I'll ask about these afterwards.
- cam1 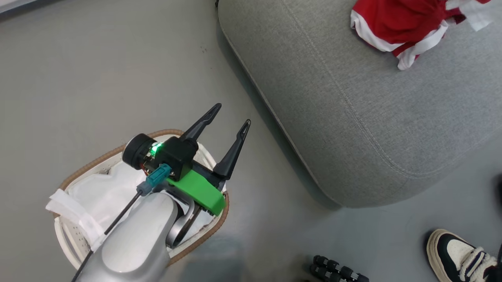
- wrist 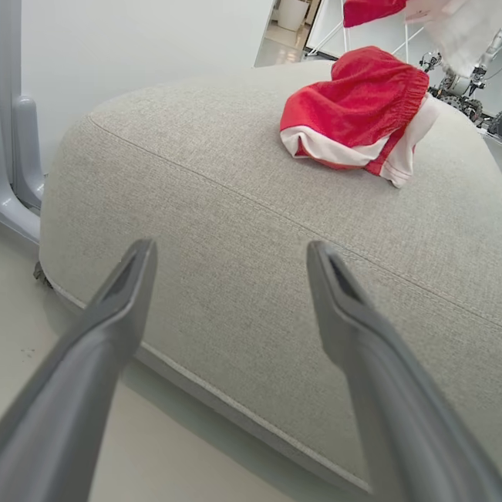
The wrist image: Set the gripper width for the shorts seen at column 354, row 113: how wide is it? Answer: 12.4 cm.
